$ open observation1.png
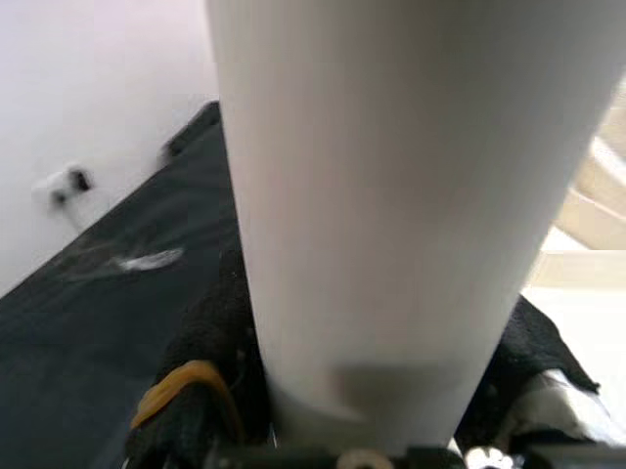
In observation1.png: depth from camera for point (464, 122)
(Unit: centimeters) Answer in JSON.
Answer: {"estimate_cm": 5.1}
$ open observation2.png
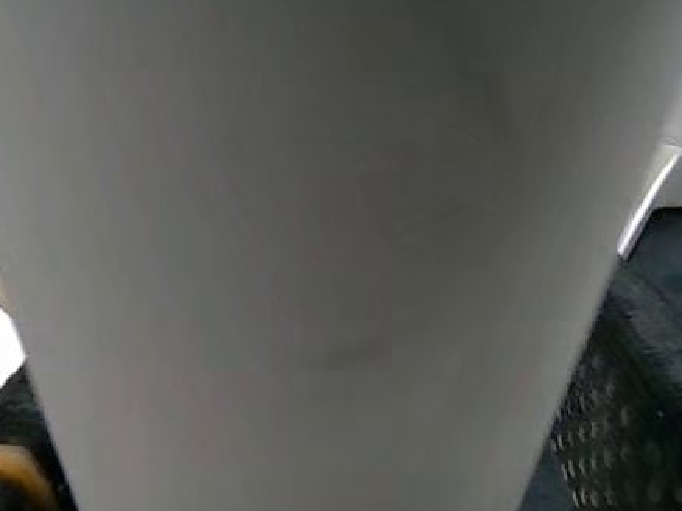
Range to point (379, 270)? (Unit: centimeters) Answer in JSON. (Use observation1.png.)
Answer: {"estimate_cm": 6.6}
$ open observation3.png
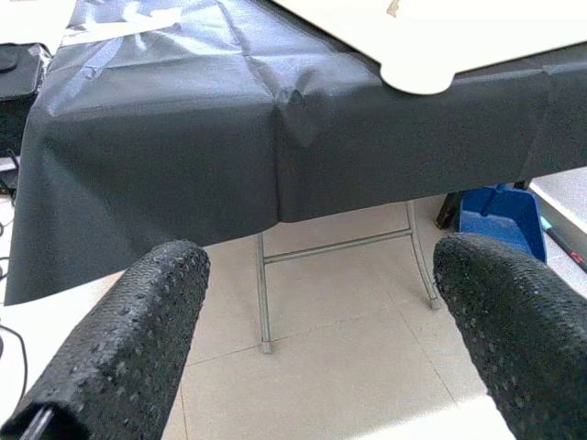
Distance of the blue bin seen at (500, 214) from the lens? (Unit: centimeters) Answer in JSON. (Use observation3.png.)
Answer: {"estimate_cm": 120.1}
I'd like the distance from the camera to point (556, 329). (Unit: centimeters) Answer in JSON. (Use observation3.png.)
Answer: {"estimate_cm": 6.1}
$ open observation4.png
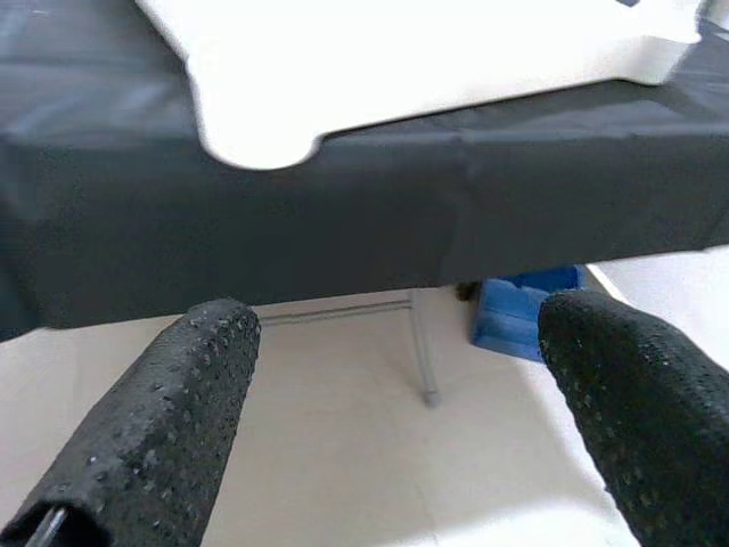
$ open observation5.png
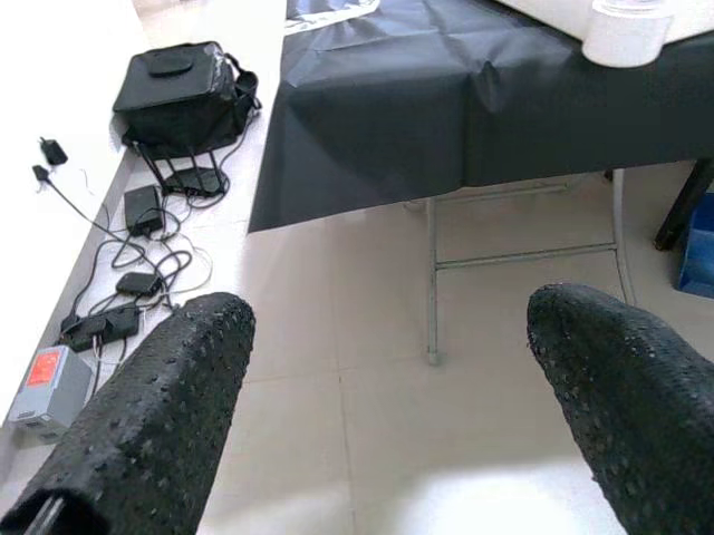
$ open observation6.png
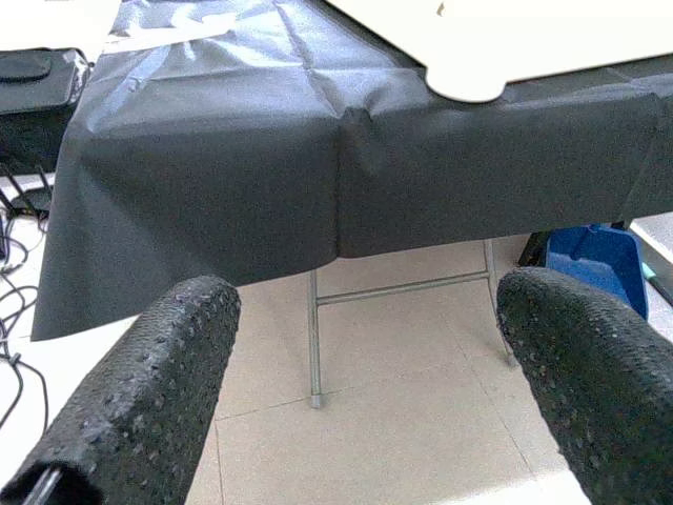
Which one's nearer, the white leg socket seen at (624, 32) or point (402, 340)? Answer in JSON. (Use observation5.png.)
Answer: {"estimate": "white leg socket seen at (624, 32)"}
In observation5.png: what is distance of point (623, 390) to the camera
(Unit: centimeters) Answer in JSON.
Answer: {"estimate_cm": 7.0}
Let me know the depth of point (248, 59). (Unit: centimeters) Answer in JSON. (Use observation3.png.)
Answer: {"estimate_cm": 28.5}
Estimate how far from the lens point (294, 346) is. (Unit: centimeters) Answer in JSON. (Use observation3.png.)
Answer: {"estimate_cm": 88.2}
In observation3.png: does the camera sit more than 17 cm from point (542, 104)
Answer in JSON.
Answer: {"estimate": true}
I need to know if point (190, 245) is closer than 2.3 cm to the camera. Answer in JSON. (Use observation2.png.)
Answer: {"estimate": false}
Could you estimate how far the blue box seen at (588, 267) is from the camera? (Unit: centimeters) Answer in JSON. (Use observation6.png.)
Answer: {"estimate_cm": 116.7}
